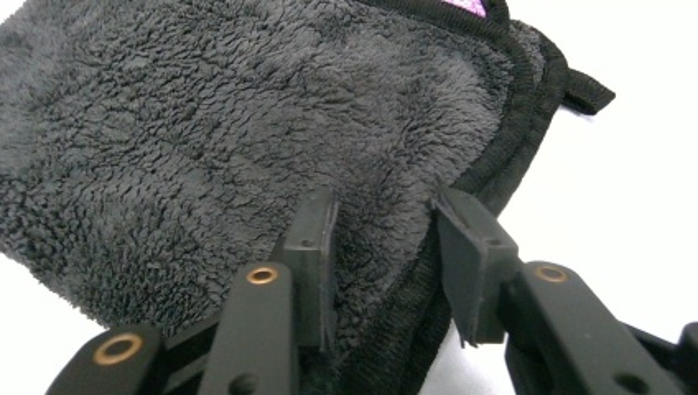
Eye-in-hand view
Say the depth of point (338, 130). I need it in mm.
102mm
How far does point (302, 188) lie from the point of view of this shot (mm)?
97mm
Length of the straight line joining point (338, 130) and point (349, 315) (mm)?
50mm
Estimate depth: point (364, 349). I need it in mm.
82mm
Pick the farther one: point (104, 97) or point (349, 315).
point (104, 97)
